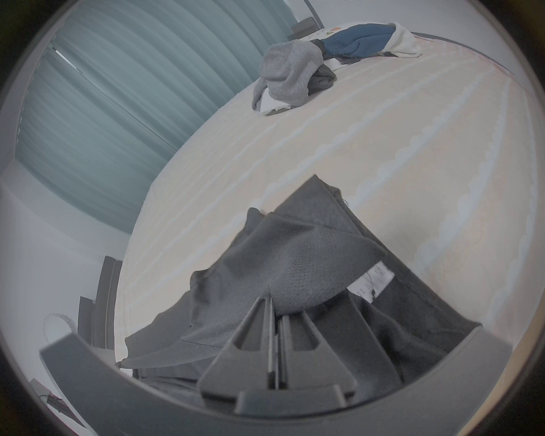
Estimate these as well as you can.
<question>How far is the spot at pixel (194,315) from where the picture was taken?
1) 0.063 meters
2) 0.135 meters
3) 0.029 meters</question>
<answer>2</answer>
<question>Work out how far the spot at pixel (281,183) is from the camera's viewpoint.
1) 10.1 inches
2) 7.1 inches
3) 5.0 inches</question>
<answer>2</answer>
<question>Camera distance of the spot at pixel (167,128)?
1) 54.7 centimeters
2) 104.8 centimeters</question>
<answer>2</answer>
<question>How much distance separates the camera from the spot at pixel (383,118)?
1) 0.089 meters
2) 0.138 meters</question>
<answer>2</answer>
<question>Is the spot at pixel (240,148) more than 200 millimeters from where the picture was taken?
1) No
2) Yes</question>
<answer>2</answer>
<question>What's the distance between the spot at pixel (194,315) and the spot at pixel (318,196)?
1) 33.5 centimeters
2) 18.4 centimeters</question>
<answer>2</answer>
